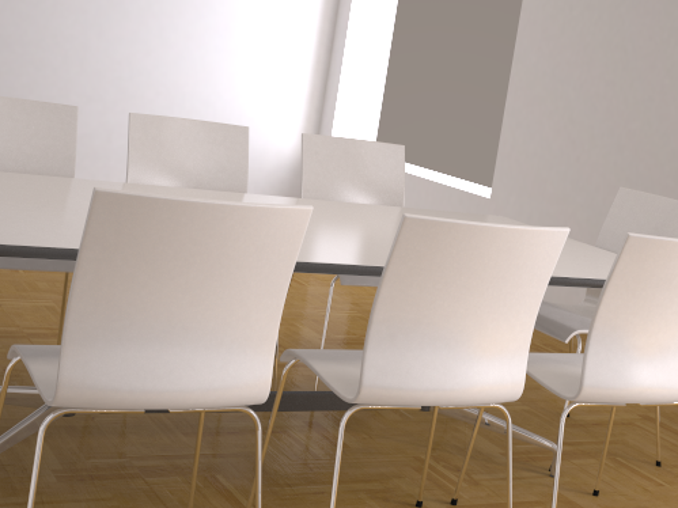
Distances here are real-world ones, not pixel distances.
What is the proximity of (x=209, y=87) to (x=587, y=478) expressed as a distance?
5871 mm

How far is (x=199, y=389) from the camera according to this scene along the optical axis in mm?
2632

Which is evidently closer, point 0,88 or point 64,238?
point 64,238

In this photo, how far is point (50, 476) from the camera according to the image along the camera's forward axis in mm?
3411

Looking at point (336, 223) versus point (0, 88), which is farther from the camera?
point (0, 88)

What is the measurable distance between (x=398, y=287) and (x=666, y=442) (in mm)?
2174

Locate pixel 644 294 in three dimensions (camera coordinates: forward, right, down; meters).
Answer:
(3.12, 0.80, 0.11)

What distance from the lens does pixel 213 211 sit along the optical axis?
2470mm

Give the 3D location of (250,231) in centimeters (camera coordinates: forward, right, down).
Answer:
(254, -18, -5)

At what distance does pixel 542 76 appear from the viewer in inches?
278

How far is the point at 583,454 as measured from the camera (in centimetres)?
427

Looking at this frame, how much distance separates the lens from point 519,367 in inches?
120

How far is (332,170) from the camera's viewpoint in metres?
4.87

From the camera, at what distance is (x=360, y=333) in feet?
18.5

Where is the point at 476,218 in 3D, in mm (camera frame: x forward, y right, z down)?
(4605, 527, -138)

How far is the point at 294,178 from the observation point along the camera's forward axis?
9.69 metres

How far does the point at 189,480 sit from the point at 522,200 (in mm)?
4072

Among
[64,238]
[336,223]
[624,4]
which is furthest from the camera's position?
[624,4]

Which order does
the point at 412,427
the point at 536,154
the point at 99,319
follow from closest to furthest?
the point at 99,319 < the point at 412,427 < the point at 536,154

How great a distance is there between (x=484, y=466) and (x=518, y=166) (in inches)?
139

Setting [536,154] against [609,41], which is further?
[536,154]

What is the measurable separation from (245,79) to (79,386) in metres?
6.98

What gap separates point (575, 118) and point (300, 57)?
3284mm
